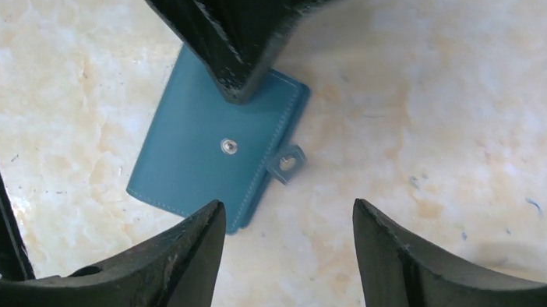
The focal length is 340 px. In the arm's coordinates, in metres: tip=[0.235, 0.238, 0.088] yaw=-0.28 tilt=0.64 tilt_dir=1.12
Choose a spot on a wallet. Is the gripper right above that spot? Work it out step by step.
Wallet: at (216, 151)
Going straight down, the gripper lands at: (277, 169)
Offset right in the picture ≈ -0.037 m
Offset up in the picture ≈ 0.013 m
Picture right, in the arm's axes = (cos(yaw), sin(yaw)) = (cos(-0.28), sin(-0.28)) = (0.961, -0.276)
Picture up, in the arm's axes = (-sin(yaw), cos(yaw)) = (0.276, 0.961)
Move = offset right × picture right + offset up × picture up = -0.037 × (0.961, -0.276) + 0.013 × (0.276, 0.961) = (-0.032, 0.023) m
Target = tip + move = (0.235, 0.238) + (-0.032, 0.023) = (0.203, 0.261) m
Distance to move = √((-0.032)² + 0.023²) = 0.039 m
Lined up (within 0.02 m)? 0.039 ≥ 0.02, so no
